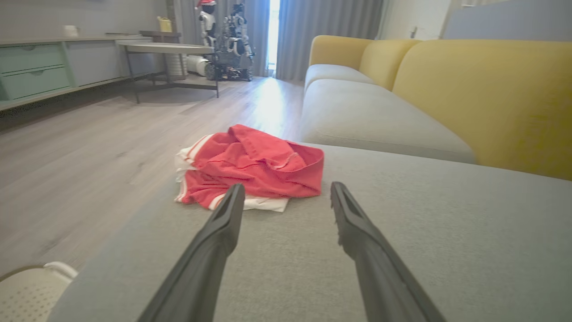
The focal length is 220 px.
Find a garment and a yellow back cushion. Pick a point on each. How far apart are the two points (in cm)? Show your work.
Garment: at (241, 155), depth ~ 35.4 cm
Yellow back cushion: at (489, 85), depth ~ 71.4 cm
Offset across the image ~ 81.1 cm
Depth offset = 71.4 - 35.4 = 36.0 cm
Distance = sqrt(offset across the image**2 + depth offset**2) = sqrt(81.1**2 + 36.0**2) = 88.7 cm
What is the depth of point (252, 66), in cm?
357.2
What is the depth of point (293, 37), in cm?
340.4
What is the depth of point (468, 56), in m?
0.85
